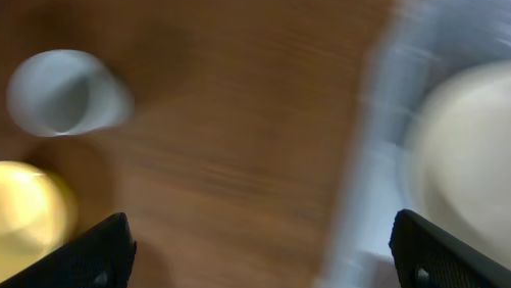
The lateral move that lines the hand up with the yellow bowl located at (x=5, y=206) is twenty-nine centimetres left.
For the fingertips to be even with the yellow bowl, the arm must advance twenty-one centimetres.
